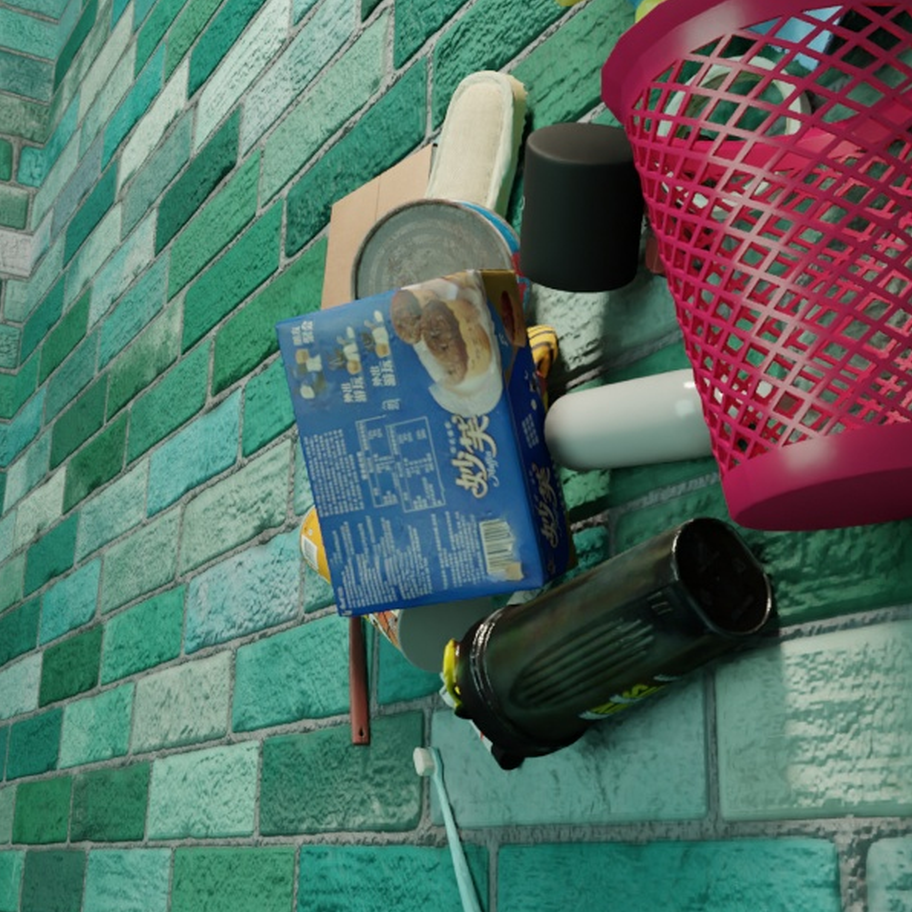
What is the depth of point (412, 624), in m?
1.055
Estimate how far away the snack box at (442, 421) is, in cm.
92.6
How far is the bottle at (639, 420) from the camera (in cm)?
82.7
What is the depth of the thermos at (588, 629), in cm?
82.5
